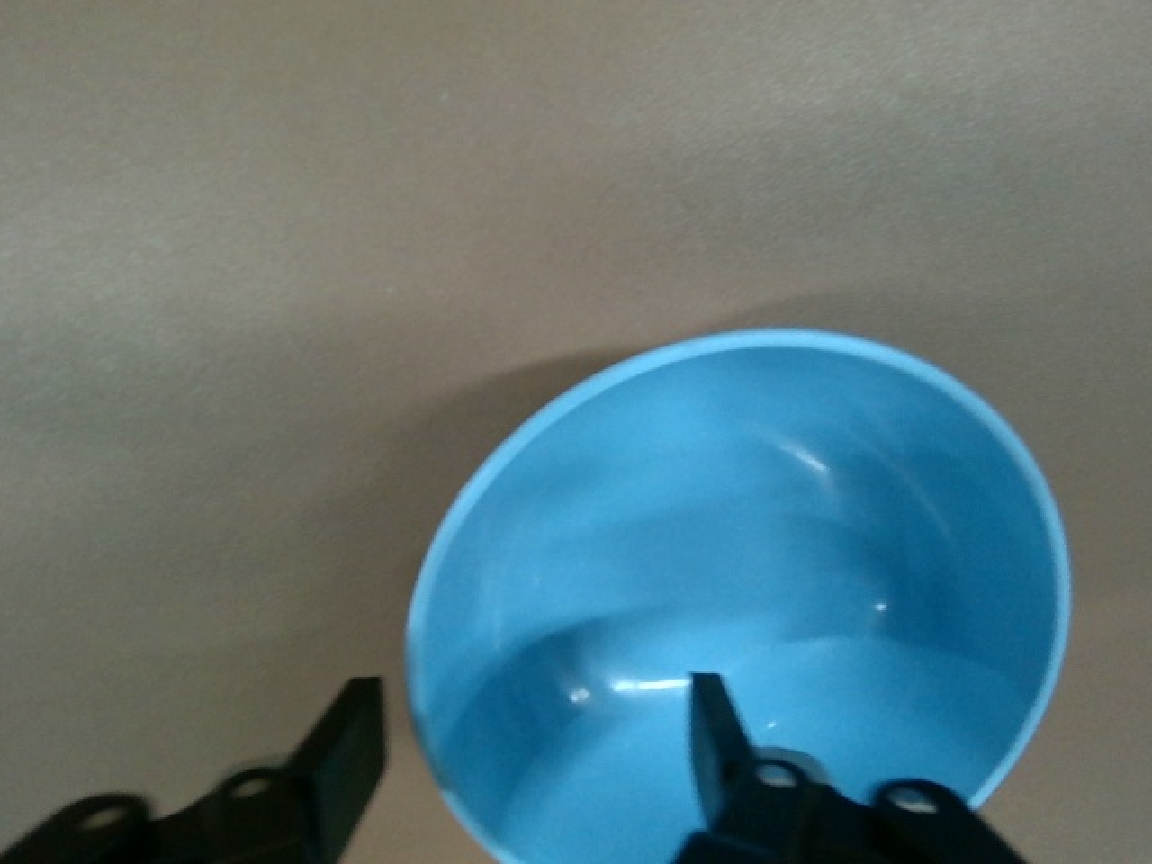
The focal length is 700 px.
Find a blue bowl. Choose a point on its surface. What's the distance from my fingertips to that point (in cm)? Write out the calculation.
Where the fingertips would meet: pixel (537, 703), depth: about 16.4 cm
Blue bowl: pixel (791, 540), depth: about 18.0 cm
Ahead = object depth - fingertip depth = 18.0 - 16.4 = 1.6 cm
Right of the fingertips: about 6.4 cm
Down from the fingertips: about -3.6 cm
Straight-line distance = sqrt(ahead^2 + right^2 + down^2) = sqrt(1.6^2 + 6.4^2 + (-3.6)^2) = 7.5 cm
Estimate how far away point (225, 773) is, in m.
0.20
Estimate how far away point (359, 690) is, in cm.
14.6
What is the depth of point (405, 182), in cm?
15.8
